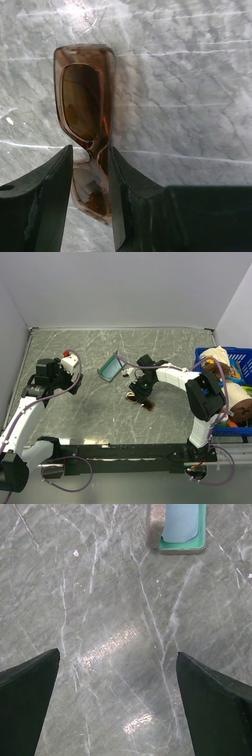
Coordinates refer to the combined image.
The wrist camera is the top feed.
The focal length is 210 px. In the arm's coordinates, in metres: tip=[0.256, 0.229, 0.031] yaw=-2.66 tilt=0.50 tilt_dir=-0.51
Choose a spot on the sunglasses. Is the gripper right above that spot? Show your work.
Sunglasses: at (82, 99)
Going straight down, the gripper lands at: (89, 150)
Offset right in the image ~ -0.002 m
Offset up in the image ~ 0.040 m
Image right, in the arm's axes = (cos(yaw), sin(yaw)) = (cos(-2.66), sin(-2.66)) = (-0.886, -0.463)
Image up, in the arm's axes = (-sin(yaw), cos(yaw)) = (0.463, -0.886)
Move = offset right * image right + offset up * image up = -0.002 * (-0.886, -0.463) + 0.040 * (0.463, -0.886) = (0.020, -0.035) m
New position = tip + move = (0.256, 0.229) + (0.020, -0.035) = (0.276, 0.194) m
Distance to move = sqrt(0.020**2 + (-0.035)**2) = 0.040 m
Lined up (within 0.02 m)? 0.040 >= 0.02, so no
